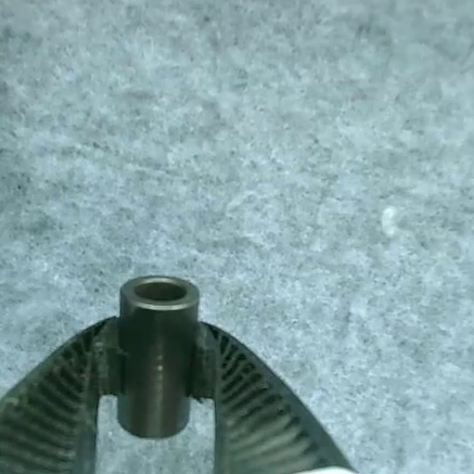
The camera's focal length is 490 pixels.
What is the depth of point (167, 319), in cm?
10.8
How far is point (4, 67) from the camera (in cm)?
16.0
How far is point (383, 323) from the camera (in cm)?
15.6
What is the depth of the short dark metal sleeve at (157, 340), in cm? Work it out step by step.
Real size ≈ 3.8 cm
Endpoints: (153, 438), (160, 277)
Size in pixels = √((160 − 153)² + (438 − 277)²) = 161 px
Depth = focal length × real size ÷ size in pixels = 490 × 3.8 ÷ 161 = 11.6 cm
